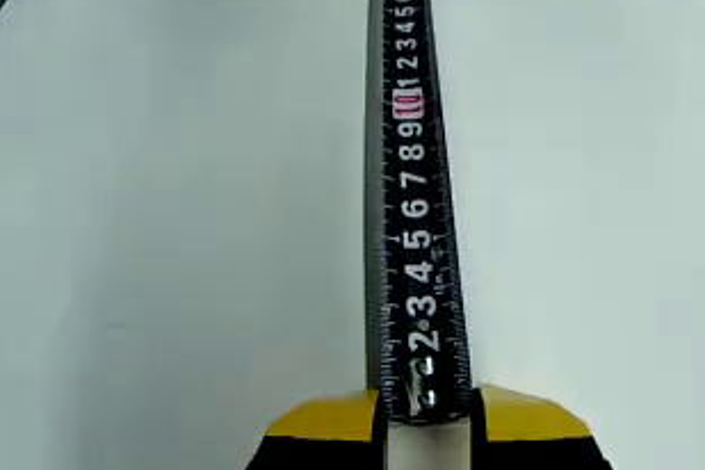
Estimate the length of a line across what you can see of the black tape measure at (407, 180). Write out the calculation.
Real size ≈ 2.4 cm
Edge pixels: (371, 183), (448, 178)
Size in the image = √((448 − 371)² + (183 − 178)²) = 77 px
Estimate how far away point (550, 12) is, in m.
0.214
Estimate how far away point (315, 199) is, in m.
0.157
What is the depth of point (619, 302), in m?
0.143
